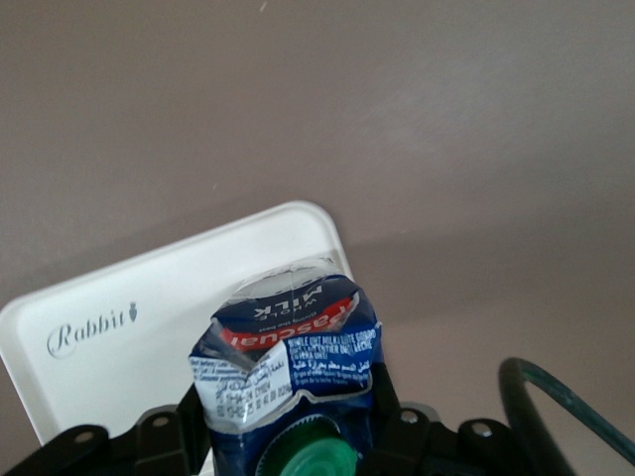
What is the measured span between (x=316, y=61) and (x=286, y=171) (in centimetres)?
9.8

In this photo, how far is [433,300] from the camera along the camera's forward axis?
1.173 ft

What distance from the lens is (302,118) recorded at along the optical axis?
0.337 meters

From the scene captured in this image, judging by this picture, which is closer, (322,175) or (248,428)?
(248,428)

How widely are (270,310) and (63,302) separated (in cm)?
28.3

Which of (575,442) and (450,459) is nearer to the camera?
(450,459)

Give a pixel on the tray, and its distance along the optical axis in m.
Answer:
(90, 347), 0.336 m

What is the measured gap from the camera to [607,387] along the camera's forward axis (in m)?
0.376

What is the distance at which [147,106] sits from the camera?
329mm

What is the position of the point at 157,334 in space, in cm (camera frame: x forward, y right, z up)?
(33.9, -14.4, -8.4)

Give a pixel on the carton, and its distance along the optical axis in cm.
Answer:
(287, 367), 11.7 cm

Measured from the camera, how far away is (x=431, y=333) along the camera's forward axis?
1.181 feet

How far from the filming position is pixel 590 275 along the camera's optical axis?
0.365m

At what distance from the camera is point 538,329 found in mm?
366

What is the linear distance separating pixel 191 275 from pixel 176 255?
22mm

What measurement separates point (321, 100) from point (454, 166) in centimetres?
13.4

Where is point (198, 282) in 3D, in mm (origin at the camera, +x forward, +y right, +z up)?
(337, -106, -37)

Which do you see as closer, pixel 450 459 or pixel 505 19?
pixel 450 459

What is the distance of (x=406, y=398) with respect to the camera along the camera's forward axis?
0.364 meters
